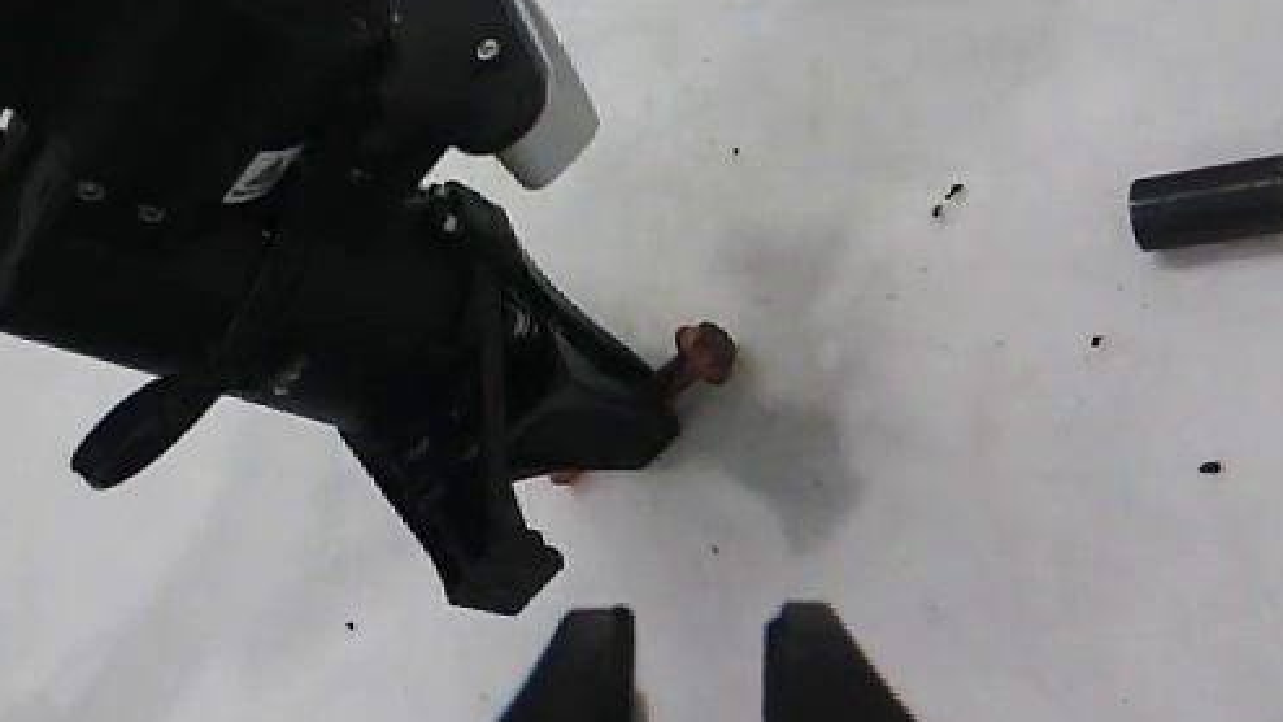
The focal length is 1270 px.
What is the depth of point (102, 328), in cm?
24.8
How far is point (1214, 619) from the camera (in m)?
0.284
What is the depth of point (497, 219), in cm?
30.6
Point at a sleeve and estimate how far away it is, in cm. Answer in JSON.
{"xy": [1216, 198], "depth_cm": 29.5}
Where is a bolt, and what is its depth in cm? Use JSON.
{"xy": [702, 344], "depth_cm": 36.8}
